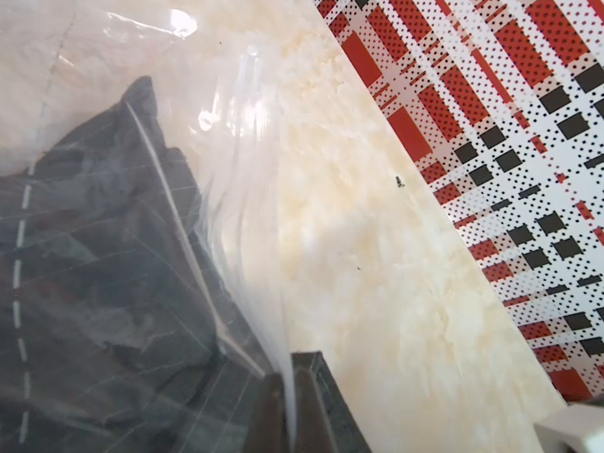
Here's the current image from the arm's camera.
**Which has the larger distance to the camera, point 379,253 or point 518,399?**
point 518,399

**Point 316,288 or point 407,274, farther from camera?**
point 407,274

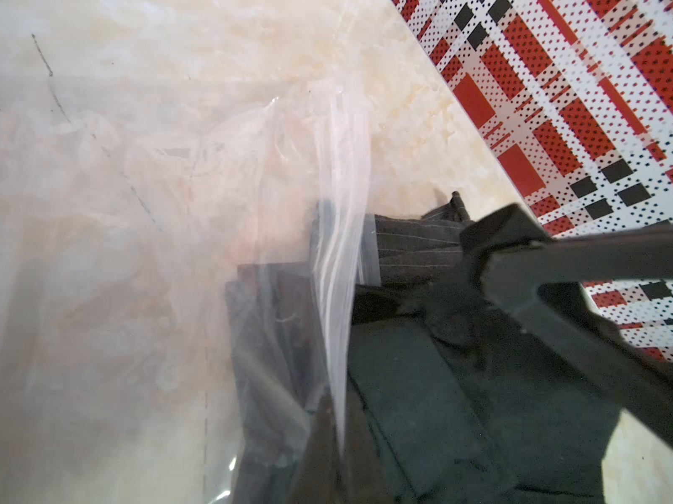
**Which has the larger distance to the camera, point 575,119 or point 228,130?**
point 575,119

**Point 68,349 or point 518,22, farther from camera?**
point 518,22

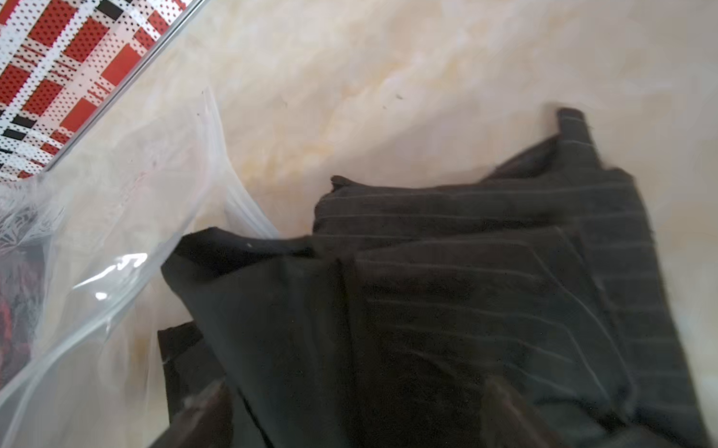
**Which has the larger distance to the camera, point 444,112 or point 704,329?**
point 444,112

